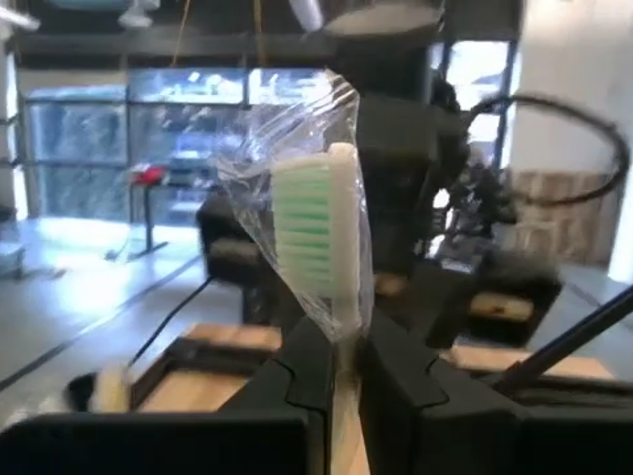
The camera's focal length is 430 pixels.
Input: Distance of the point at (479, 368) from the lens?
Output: 0.68 metres
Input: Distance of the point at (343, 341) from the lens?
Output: 0.09 metres
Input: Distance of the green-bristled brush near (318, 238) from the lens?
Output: 0.09 metres
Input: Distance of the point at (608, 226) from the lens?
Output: 4.15 metres
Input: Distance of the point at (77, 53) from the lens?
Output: 4.73 metres
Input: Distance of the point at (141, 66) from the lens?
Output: 4.71 metres
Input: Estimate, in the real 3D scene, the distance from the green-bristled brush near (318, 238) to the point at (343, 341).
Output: 0.02 metres
